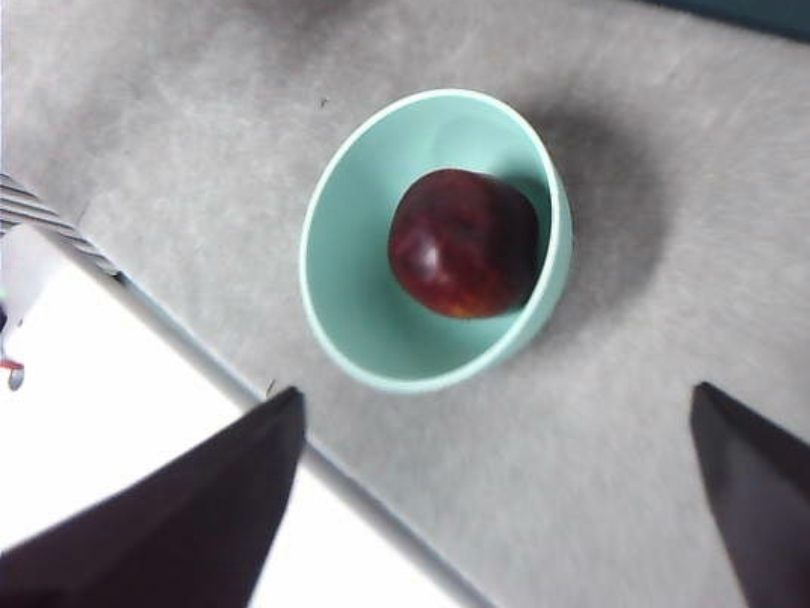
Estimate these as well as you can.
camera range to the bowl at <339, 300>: 28.8 cm
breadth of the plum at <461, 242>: 6.2 cm
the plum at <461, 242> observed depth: 25.2 cm
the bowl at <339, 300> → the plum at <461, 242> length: 6.9 cm
